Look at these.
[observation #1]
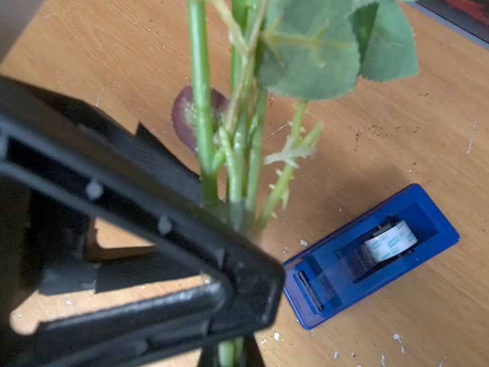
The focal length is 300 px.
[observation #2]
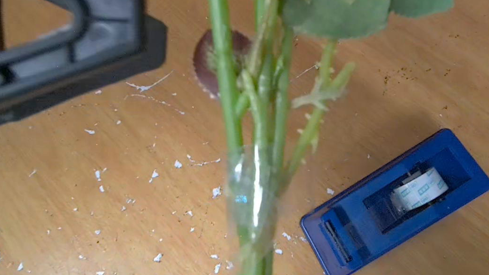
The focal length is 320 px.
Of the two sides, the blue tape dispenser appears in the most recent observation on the right.
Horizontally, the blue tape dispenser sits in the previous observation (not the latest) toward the right.
